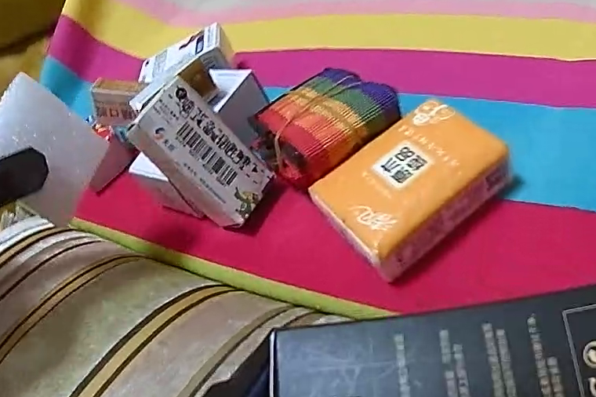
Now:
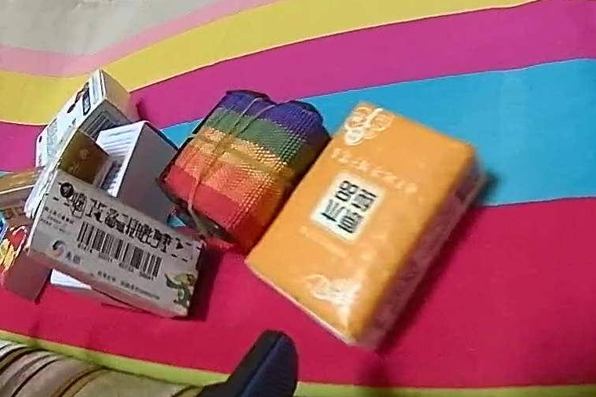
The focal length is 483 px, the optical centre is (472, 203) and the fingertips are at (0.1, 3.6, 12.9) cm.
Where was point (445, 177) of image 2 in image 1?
[481, 162]
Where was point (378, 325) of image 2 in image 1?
[399, 260]
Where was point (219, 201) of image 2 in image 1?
[305, 136]
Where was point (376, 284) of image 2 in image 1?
[408, 224]
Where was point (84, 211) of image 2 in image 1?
[189, 114]
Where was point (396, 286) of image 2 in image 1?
[422, 233]
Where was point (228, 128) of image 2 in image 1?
[323, 90]
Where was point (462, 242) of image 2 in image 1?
[482, 220]
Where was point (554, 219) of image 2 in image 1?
[559, 220]
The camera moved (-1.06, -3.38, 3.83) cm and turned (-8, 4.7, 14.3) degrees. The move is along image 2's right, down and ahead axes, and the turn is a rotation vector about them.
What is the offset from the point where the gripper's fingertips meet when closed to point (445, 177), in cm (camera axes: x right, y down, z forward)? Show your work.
Same point in image 1: (481, 162)
Lens distortion: small
With the camera's turn undone = (481, 162) rotated by (8, -4.7, -14.3) degrees = (422, 97)
Parallax in y = 97 - 177 = -80 px
Pixels from centre = 97 - 203 = -106 px
Depth = (focal length * move down - pixels from centre * move ahead) / parallax = (483 * (-3.38) - (-106) * 3.83) / (-80) = (-1632.54 - (-405.98)) / (-80) = -1226.56 / (-80) = 15.3 cm
Right of the camera = (x - centre x) * depth / focal length = (445 - 472) * 15.3 / 483 = -0.9 cm
Down from the camera = (y - centre y) * depth / focal length = (177 - 203) * 15.3 / 483 = -0.8 cm
From the fingertips = (right, down, depth) - fingertips = (-0.9, -0.8, 15.3) - (0.1, 3.6, 12.9) = (-1.0, -4.4, 2.4) cm
Between the fingers? no
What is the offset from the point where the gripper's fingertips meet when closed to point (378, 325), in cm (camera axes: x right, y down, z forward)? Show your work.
Same point in image 1: (399, 260)
Lens distortion: small
With the camera's turn undone = (399, 260) rotated by (8, -4.7, -14.3) degrees = (367, 215)
Parallax in y = 215 - 325 = -110 px
Pixels from centre = 215 - 203 = 12 px
Depth = (focal length * move down - pixels from centre * move ahead) / parallax = (483 * (-3.38) - 12 * 3.83) / (-110) = (-1632.54 - 45.96) / (-110) = -1678.5 / (-110) = 15.3 cm
Right of the camera: about -3.1 cm
Down from the camera: about 4.0 cm
From the fingertips = (right, down, depth) - fingertips = (-3.1, 4.0, 15.3) - (0.1, 3.6, 12.9) = (-3.2, 0.4, 2.4) cm
Between the fingers? no
